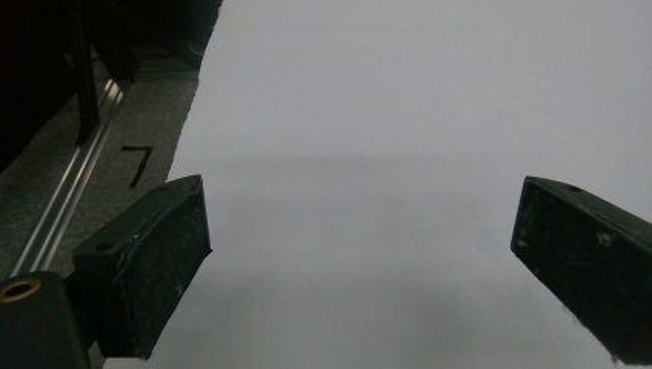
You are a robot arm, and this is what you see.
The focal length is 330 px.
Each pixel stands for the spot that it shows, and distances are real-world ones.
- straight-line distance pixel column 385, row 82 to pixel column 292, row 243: 0.118 meters
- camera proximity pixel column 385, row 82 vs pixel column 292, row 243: pixel column 292, row 243
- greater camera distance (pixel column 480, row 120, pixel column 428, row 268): pixel column 480, row 120
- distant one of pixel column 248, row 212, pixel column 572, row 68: pixel column 572, row 68
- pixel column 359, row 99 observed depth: 0.193 meters
